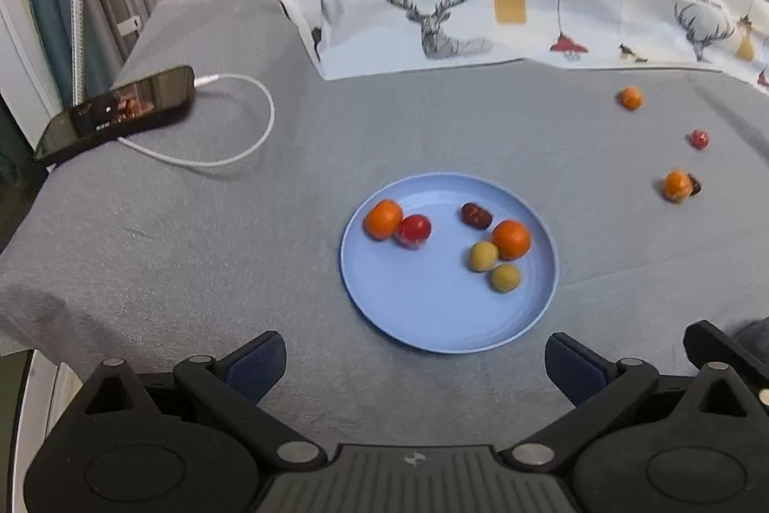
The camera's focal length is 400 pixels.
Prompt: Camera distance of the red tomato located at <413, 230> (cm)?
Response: 36.7 cm

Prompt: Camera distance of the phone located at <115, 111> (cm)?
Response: 25.1 cm

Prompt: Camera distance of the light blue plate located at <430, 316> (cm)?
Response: 33.9 cm

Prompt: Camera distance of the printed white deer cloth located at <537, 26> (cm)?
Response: 64.8 cm

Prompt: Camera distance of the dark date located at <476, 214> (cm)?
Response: 39.2 cm

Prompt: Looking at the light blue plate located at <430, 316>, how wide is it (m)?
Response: 0.198 m

